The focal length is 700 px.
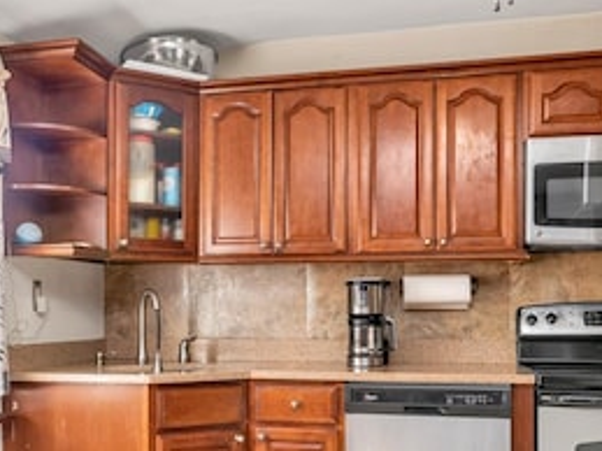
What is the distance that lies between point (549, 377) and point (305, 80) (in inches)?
61.4

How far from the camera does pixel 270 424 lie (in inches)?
108

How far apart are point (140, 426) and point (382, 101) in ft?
5.44

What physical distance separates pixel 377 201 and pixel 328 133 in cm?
36

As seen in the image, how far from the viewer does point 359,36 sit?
336 centimetres

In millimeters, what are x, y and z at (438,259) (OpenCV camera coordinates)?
(584, 157, 3052)

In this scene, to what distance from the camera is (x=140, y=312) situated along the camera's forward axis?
10.8 feet

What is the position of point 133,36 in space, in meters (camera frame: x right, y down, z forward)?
(-0.76, -0.84, 3.20)

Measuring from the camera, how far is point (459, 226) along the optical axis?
2.93 metres

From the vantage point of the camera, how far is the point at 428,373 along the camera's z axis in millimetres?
2716

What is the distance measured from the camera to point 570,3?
3.05 metres

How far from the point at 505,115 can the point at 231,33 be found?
1.26 m

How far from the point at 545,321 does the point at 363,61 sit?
1422mm

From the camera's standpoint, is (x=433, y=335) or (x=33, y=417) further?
(x=433, y=335)

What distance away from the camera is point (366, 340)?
3006mm

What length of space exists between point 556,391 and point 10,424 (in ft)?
6.93

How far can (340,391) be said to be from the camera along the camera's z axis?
2.73m

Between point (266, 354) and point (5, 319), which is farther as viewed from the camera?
point (266, 354)

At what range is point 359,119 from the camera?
304cm

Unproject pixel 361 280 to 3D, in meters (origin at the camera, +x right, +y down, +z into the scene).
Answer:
(0.26, 0.25, 3.03)

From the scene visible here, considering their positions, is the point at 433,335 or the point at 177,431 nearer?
the point at 177,431
